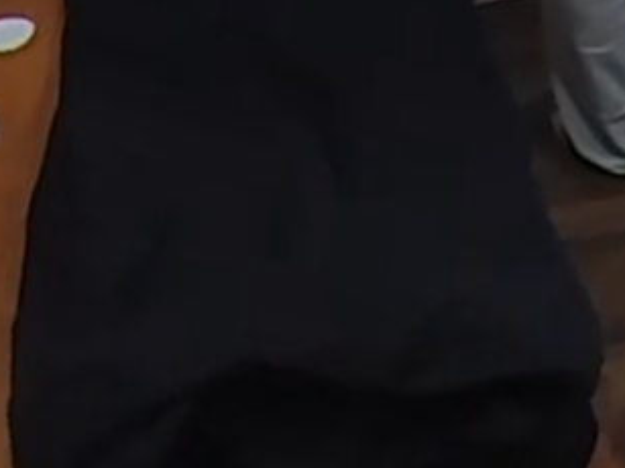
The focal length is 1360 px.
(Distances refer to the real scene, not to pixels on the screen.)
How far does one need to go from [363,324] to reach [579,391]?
0.428 feet

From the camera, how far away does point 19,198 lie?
1.119 meters

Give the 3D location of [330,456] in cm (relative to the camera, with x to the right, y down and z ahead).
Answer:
(1.1, 12.7, 76.9)

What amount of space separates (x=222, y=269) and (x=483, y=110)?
1.468ft

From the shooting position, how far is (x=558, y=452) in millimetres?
797

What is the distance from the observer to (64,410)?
831 mm

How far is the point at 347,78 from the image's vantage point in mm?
1154

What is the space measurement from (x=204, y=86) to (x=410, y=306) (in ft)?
1.187

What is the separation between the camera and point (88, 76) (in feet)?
3.559

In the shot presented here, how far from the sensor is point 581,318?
0.866m

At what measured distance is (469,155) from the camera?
1169 millimetres

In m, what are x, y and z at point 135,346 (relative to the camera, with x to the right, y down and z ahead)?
(-0.103, 0.066, 0.799)

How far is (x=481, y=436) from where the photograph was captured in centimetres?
78.2

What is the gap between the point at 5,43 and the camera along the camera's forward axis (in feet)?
4.291

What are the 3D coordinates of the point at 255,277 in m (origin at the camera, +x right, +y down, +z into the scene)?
(-0.034, 0.026, 0.807)
